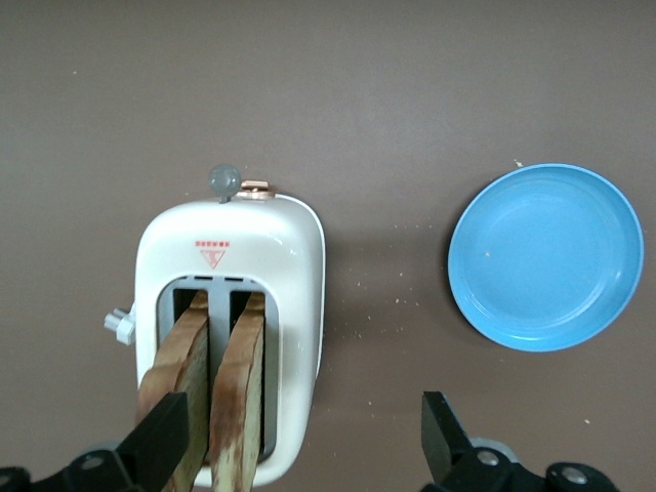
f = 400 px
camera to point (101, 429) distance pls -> 48.2 cm.
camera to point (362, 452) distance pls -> 47.8 cm.
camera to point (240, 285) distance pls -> 28.4 cm.
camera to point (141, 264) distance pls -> 27.9 cm.
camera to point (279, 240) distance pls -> 27.8 cm.
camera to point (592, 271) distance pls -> 42.5 cm.
